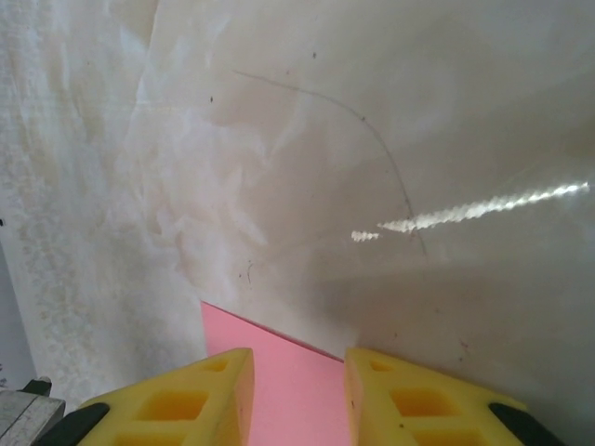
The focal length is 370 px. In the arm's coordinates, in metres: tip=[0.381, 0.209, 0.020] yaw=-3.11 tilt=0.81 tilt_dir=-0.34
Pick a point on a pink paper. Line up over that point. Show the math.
Pink paper: at (300, 409)
Where the gripper would land: (327, 349)
Error right in the picture ≈ -0.011 m
Error up in the picture ≈ -0.026 m
Picture right, in the arm's axes = (cos(yaw), sin(yaw)) = (cos(-3.11), sin(-3.11)) = (-1.000, -0.032)
Picture up, in the arm's axes = (-sin(yaw), cos(yaw)) = (0.032, -1.000)
Move = error right × picture right + error up × picture up = -0.011 × (-1.000, -0.032) + (-0.026) × (0.032, -1.000) = (0.010, 0.026) m
Target = tip + move = (0.381, 0.209) + (0.010, 0.026) = (0.391, 0.235) m
Distance to move = √(0.010² + 0.026²) = 0.028 m
Lined up before moving (within 0.02 m)? 0.028 ≥ 0.02, so no
